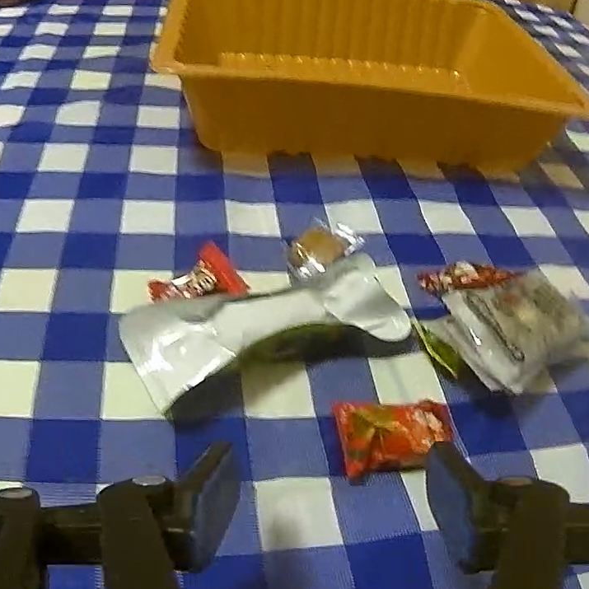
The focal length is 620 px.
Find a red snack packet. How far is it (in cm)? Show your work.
Position in the image: (376, 435)
Opposite edges: (389, 404), (402, 469)
Apparent span = sqrt((402 - 389)**2 + (469 - 404)**2) = 66 px
True span ~ 2.4 cm
Depth = focal length * true span / apparent span = 620 * 2.4 / 66 = 22.5 cm
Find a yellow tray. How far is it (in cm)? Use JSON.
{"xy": [253, 92], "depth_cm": 32.5}
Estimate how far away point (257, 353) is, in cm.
25.3
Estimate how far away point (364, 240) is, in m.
0.322
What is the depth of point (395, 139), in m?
0.369
